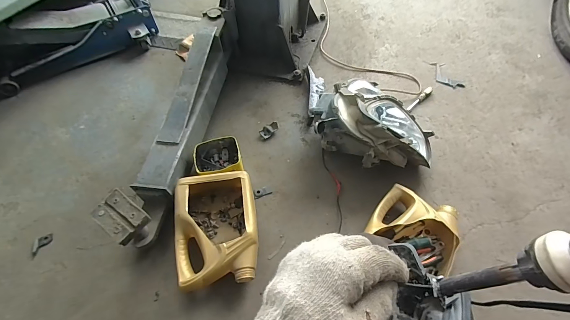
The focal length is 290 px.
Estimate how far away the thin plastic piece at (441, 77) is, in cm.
116.5
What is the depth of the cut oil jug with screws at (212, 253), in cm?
77.7
